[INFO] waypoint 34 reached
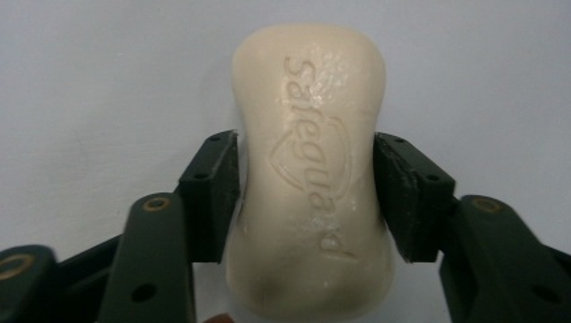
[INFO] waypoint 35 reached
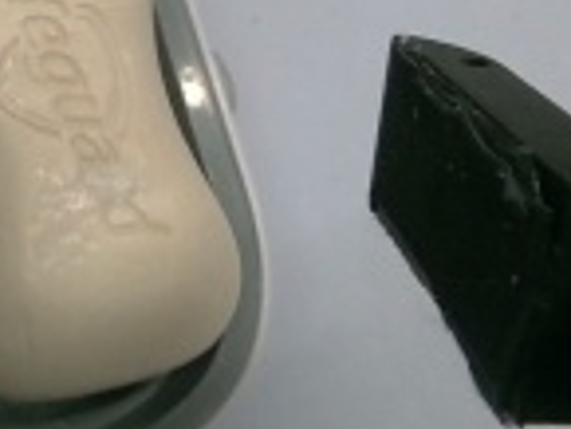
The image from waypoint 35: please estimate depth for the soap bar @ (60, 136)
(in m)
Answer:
Roughly 0.131 metres.
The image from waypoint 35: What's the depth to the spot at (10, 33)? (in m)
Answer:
Maybe 0.131 metres.
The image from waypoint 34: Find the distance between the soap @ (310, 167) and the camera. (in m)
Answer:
I'd say 0.076 metres.
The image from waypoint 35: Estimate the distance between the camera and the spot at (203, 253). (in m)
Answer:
Maybe 0.137 metres.
